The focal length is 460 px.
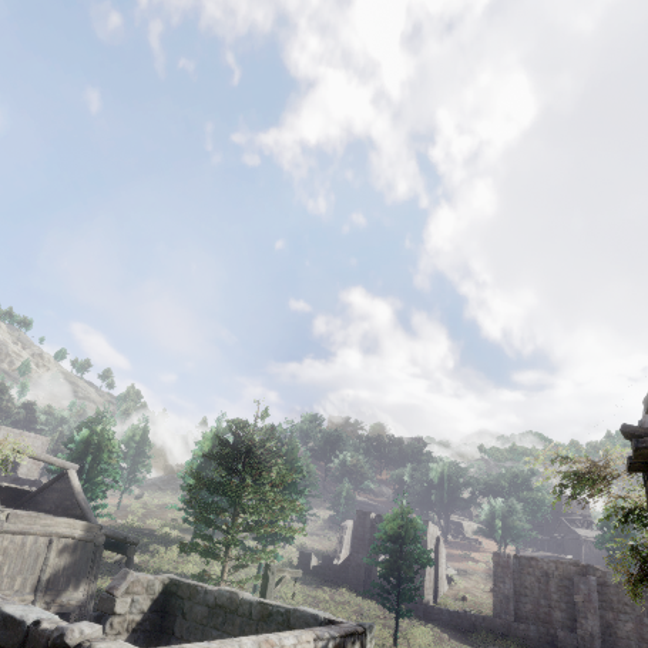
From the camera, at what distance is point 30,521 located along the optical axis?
18254 millimetres

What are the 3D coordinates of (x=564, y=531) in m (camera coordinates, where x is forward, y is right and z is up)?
(76.14, 39.97, -35.39)

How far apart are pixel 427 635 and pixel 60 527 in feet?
73.6

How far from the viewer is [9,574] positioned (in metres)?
17.2

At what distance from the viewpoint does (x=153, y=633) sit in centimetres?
1049

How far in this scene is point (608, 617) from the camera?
2891cm

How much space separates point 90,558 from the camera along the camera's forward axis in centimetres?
2008

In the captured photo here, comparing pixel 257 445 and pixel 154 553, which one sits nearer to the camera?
pixel 257 445

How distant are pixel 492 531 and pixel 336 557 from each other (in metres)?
25.2

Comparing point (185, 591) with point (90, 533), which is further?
point (90, 533)

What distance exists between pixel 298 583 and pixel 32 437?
105ft

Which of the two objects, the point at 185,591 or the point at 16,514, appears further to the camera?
the point at 16,514

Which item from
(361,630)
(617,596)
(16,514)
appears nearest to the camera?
(361,630)

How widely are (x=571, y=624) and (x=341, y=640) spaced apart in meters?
30.6

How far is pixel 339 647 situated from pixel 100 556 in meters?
17.7

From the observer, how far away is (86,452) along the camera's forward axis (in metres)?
32.7

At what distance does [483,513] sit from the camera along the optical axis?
58081mm

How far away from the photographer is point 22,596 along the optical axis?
17.4 metres

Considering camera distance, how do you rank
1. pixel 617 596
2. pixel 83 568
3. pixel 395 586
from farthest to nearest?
pixel 617 596, pixel 395 586, pixel 83 568

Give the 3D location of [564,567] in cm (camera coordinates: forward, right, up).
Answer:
(3110, 1643, -1698)

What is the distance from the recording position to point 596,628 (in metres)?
28.6

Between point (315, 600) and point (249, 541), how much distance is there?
58.2 ft

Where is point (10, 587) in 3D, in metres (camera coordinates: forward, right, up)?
(17.13, -12.81, -10.83)
